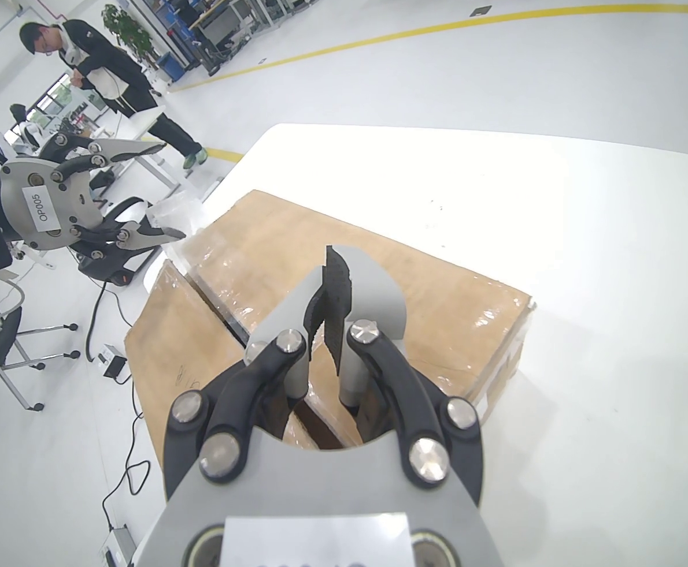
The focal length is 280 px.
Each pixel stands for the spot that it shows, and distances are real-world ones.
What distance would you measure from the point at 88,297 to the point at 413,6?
3.666 m

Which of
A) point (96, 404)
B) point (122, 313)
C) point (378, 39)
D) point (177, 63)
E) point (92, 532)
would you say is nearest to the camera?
point (92, 532)

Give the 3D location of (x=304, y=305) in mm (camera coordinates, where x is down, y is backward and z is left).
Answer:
(8, -103, 15)

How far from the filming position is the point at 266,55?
3314mm

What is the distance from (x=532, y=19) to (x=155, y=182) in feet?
10.830

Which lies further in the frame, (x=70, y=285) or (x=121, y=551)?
(x=70, y=285)

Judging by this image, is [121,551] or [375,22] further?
[375,22]

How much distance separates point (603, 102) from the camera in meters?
1.022

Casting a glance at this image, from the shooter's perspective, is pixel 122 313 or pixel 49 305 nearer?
pixel 122 313

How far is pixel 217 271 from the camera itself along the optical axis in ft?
0.889

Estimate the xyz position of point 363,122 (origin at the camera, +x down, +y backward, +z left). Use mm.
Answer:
(-1009, -1682, -114)

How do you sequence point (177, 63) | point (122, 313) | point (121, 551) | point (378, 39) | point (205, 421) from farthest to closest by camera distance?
point (177, 63)
point (378, 39)
point (122, 313)
point (121, 551)
point (205, 421)

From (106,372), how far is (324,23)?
3.991 m

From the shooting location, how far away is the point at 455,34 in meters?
1.692

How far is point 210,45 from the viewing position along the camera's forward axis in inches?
154.39

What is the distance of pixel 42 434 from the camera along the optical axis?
1.520 metres

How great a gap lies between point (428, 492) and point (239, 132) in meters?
2.983

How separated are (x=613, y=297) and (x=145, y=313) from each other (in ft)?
1.582

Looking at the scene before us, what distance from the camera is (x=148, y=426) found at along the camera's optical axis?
0.224 meters

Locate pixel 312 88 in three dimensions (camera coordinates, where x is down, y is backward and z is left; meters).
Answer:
(-1.670, -2.243, 0.278)

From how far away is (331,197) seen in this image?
0.519 meters

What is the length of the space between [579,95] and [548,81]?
176 mm

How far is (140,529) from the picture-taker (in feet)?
3.296
